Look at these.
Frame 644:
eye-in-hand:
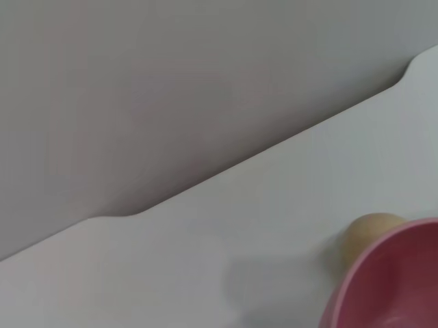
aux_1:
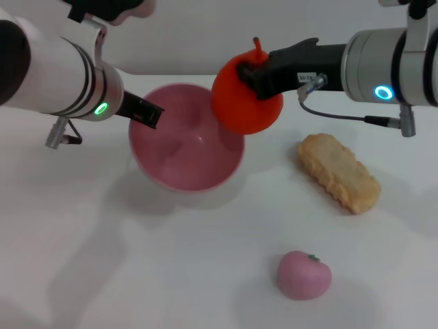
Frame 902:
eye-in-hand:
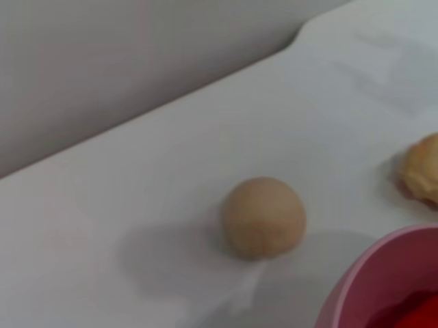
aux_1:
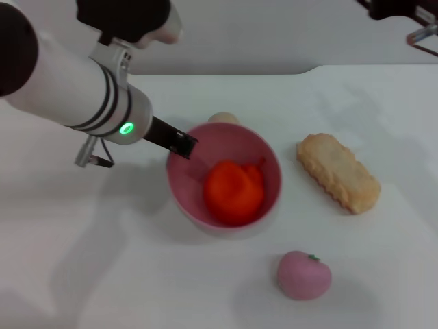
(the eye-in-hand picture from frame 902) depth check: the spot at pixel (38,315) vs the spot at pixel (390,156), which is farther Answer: the spot at pixel (390,156)
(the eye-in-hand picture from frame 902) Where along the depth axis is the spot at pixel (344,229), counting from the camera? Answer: 12.9 in
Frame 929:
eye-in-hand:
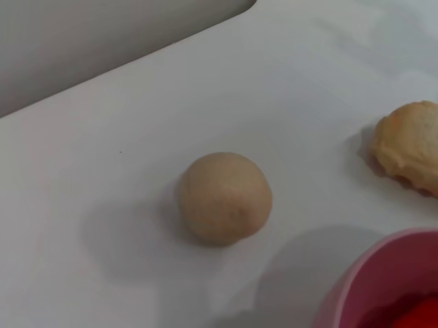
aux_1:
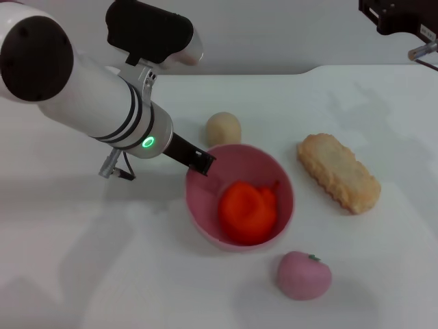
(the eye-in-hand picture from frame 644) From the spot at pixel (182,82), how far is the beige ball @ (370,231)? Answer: 7.6 in
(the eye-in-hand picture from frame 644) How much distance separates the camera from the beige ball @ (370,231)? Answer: 12.3 in
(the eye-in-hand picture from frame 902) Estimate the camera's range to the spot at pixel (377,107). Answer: 15.7 in
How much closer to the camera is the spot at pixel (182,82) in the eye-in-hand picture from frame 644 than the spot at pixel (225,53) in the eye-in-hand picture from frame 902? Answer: 3.2 in
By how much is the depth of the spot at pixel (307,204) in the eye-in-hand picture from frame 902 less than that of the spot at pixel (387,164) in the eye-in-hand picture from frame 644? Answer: 2.4 in
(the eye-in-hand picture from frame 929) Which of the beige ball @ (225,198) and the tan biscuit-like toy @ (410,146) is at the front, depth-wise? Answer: the beige ball
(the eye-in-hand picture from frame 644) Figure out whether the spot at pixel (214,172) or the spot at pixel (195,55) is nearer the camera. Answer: the spot at pixel (195,55)
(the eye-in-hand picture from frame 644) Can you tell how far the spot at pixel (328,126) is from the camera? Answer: 17.5 in
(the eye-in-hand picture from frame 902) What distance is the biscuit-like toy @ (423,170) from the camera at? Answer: 12.8 in
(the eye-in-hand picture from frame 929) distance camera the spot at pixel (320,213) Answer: 11.6 in
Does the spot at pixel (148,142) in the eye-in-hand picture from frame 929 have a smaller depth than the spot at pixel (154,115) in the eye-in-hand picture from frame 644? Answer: yes
